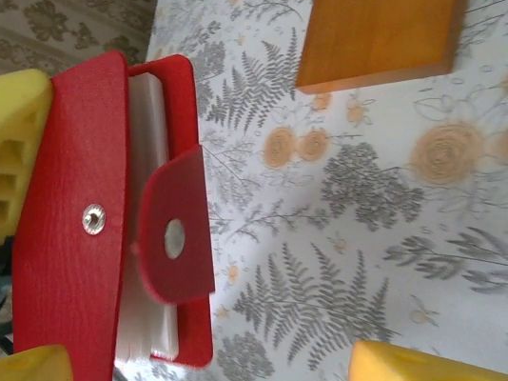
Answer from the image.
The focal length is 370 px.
From the end effector fingertips to the card holder at (75, 277) it is 5.6 cm.
